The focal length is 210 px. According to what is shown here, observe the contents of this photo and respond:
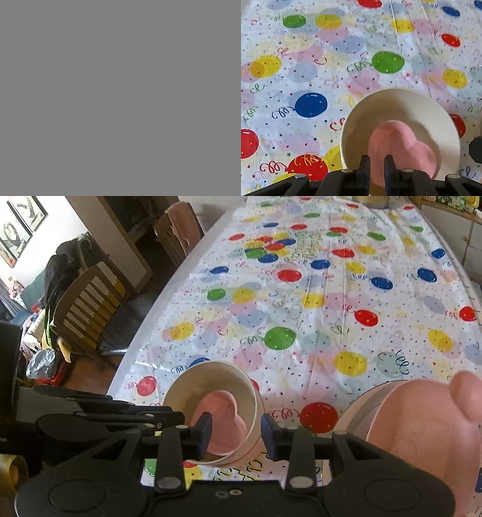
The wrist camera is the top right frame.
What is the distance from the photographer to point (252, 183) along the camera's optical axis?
0.768 ft

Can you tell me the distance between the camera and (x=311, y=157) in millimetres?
261

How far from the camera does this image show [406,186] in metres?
0.095

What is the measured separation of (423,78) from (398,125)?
143 mm

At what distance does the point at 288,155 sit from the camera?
258 mm

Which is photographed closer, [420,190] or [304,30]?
[420,190]

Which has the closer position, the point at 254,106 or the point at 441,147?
the point at 441,147

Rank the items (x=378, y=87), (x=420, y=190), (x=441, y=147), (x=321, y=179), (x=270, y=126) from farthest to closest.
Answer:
1. (x=378, y=87)
2. (x=270, y=126)
3. (x=321, y=179)
4. (x=441, y=147)
5. (x=420, y=190)

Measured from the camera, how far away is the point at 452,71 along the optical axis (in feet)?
1.148

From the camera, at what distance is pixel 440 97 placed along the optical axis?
32.0cm

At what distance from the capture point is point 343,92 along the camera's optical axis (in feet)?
1.019

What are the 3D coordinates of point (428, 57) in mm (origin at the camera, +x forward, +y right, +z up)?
(358, 115, 73)

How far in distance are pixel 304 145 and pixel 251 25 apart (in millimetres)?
269

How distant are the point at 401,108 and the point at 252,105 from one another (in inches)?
8.37

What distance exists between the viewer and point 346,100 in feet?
0.998

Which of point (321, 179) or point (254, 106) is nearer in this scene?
point (321, 179)

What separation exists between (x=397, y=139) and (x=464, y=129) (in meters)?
0.142

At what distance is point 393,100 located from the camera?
0.212m

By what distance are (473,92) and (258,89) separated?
13.86 inches

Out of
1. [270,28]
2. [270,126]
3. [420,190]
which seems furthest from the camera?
[270,28]

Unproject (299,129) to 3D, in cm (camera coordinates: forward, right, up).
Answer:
(27.6, -8.4, -4.1)

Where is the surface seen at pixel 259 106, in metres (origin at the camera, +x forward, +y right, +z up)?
(0.287, -0.149, -0.010)

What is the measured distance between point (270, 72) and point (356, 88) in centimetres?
14.1
